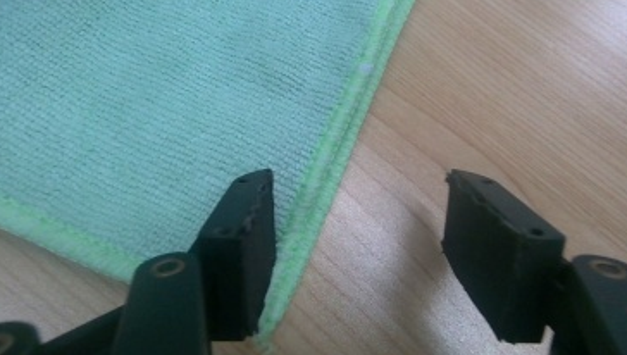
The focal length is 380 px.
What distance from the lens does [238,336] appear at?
0.07 metres

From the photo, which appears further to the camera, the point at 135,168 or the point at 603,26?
the point at 603,26

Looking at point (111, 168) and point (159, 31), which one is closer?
point (111, 168)

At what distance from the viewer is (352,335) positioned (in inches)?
4.13

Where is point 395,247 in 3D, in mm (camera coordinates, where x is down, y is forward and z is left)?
(21, 113, -25)

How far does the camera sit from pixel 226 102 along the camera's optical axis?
0.11m

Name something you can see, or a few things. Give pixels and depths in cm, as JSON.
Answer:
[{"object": "cloth", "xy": [161, 100], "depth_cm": 10.7}]

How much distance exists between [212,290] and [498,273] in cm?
5.4

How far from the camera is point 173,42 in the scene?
0.430 feet

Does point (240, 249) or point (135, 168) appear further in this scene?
point (135, 168)

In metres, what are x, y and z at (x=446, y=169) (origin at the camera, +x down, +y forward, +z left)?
(-0.003, 0.122, -0.044)

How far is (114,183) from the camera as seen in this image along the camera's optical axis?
98mm

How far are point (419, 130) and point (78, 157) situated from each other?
10.2cm

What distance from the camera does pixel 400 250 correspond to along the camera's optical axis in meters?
0.11

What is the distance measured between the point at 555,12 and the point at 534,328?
0.446 ft

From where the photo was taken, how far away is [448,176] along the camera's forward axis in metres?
0.09

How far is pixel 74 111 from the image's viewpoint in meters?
0.10
